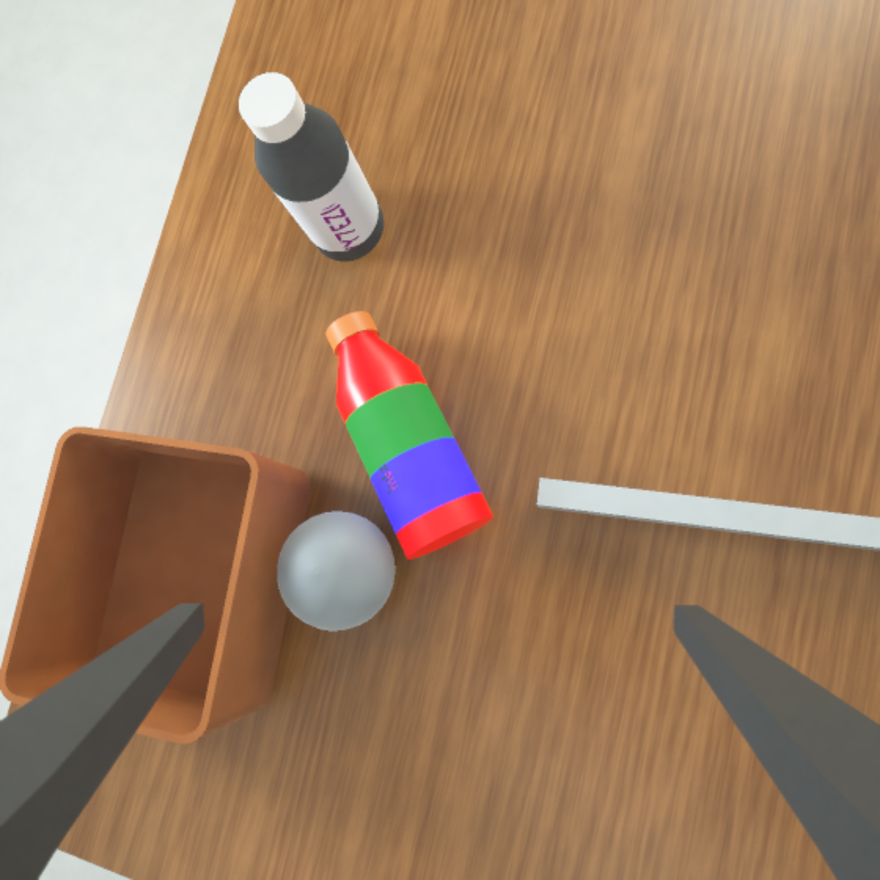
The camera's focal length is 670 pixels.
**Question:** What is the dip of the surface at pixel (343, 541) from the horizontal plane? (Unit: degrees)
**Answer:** 37 deg

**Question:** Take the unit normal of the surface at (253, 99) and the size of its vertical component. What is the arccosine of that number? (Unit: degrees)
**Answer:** 0 deg

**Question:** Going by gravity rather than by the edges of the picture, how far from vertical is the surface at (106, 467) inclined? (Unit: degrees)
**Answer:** 0 deg

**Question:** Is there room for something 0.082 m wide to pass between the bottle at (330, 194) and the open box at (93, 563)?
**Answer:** yep

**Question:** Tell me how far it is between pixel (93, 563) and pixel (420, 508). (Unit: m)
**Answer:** 0.218 m

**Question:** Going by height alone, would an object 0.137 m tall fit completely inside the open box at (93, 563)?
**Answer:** nope

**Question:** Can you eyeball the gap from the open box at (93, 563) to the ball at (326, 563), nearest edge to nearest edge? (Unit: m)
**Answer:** 0.005 m

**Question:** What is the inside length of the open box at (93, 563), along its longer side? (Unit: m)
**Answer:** 0.144 m

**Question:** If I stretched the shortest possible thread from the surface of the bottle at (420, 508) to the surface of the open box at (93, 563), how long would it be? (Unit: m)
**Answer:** 0.043 m

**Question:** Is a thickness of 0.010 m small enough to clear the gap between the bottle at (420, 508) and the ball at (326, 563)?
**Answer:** nope

